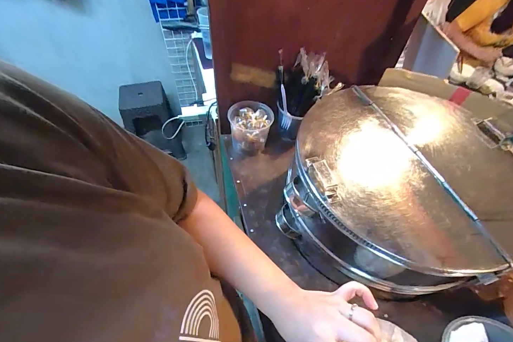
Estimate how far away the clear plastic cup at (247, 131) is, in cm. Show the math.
Opposite edges: (250, 100), (250, 154)
Physical size ≈ 14.5 cm
Size in pixels = 154 - 100 = 54 px
Focal length ≈ 260 px
Depth = focal length · physical size / size in pixels = 260 · 14.5 / 54 = 69.8 cm
